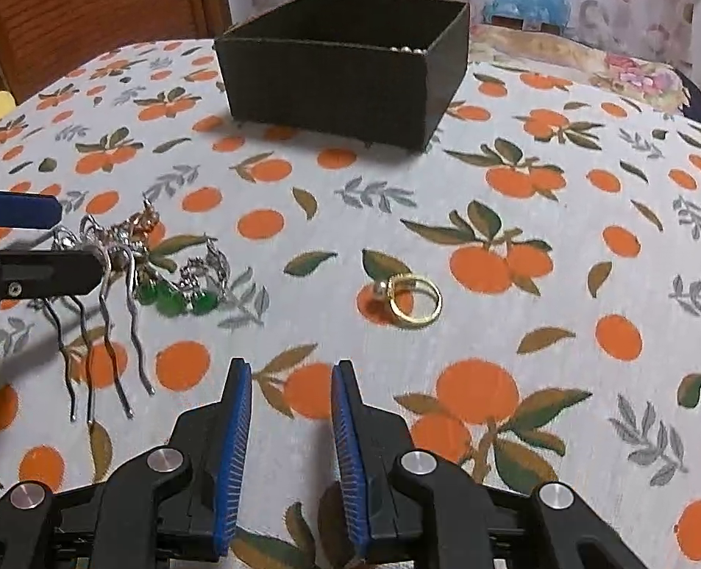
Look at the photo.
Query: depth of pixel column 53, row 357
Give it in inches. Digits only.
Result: 6.0
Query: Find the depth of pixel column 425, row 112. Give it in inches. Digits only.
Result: 8.5
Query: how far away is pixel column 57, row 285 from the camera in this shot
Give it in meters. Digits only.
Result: 0.144
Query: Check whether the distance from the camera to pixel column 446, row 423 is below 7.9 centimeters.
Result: No.
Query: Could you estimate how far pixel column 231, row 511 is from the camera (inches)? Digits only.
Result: 2.8
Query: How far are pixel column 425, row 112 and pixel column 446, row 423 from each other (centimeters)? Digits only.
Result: 15.2
